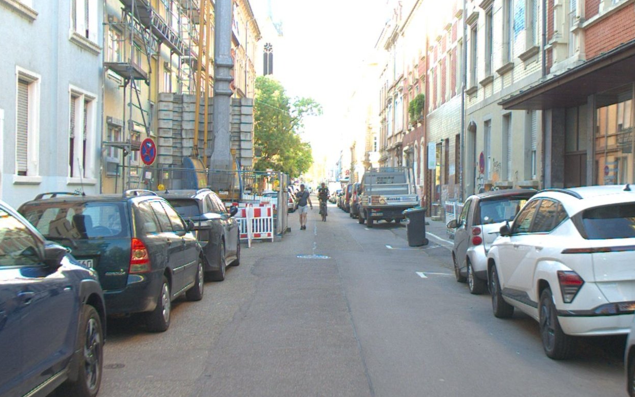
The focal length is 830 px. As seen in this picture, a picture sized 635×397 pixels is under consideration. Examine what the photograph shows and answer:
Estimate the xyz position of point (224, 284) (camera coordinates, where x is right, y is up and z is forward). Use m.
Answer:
(-1.48, -1.31, 13.44)

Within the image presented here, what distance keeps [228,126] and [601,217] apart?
19.9 metres

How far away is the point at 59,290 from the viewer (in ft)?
17.7

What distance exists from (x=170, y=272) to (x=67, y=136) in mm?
11181

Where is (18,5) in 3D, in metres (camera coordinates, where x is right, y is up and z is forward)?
(-5.86, 3.62, 16.68)

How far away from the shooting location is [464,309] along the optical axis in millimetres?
10770

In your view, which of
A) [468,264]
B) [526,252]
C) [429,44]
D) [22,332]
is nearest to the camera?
[22,332]

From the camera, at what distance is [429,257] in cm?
1985

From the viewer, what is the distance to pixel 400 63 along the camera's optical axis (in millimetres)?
61188

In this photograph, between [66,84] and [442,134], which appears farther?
[442,134]

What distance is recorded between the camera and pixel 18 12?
1693 centimetres

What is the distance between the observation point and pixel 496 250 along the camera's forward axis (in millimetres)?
10613

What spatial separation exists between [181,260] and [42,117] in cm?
980

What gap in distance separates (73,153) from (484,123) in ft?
48.7

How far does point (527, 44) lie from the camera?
2342 centimetres

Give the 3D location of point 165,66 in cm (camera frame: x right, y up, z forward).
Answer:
(-588, 487, 3253)

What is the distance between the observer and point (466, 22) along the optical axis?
3314cm

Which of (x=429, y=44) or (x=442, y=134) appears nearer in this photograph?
(x=442, y=134)

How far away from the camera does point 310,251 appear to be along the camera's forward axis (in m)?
19.7

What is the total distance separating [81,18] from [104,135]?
3036 millimetres

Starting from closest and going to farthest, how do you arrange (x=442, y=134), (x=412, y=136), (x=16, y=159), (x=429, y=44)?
(x=16, y=159)
(x=442, y=134)
(x=429, y=44)
(x=412, y=136)

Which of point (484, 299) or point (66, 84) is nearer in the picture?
point (484, 299)

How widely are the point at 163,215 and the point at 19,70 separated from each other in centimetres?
878
